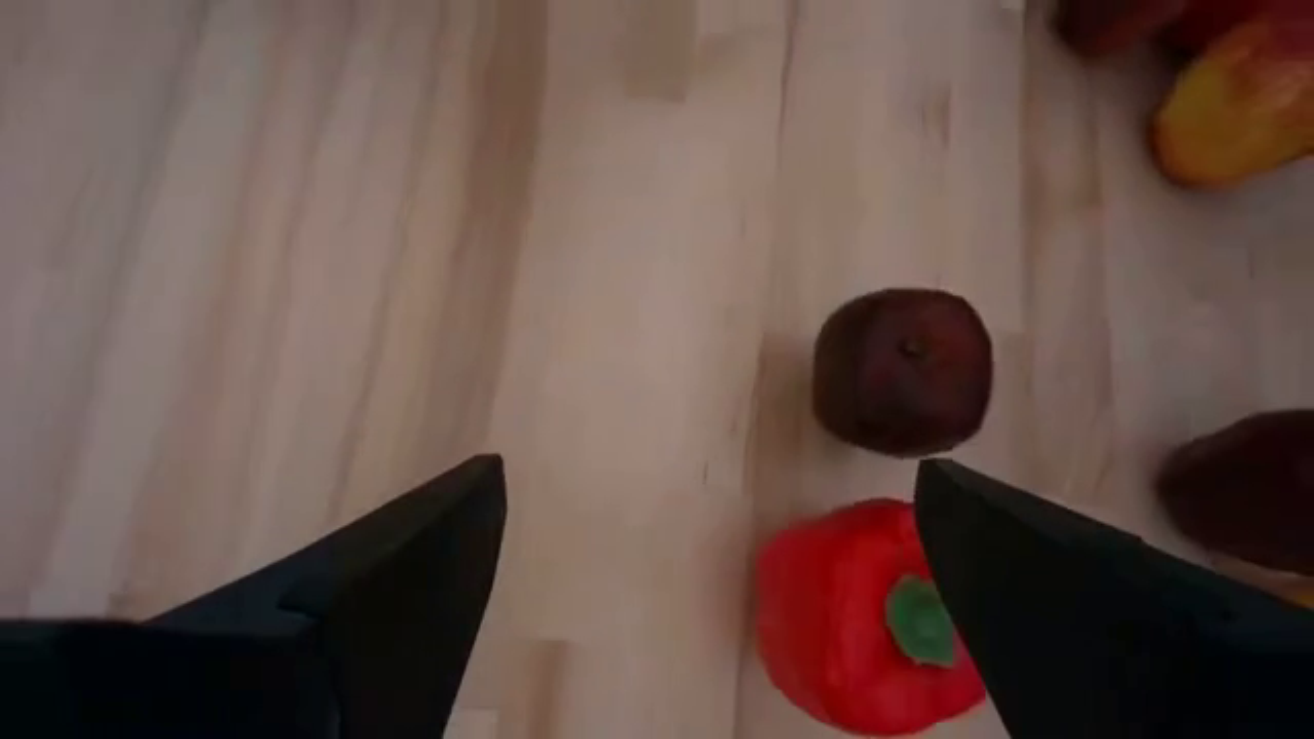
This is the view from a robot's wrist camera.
Input: Can you work out the 3D position of the red pepper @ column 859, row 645 relative to the camera? Please use x right, y down, z forward and give the numbers in cm.
Output: (6.1, 8.3, 20.4)
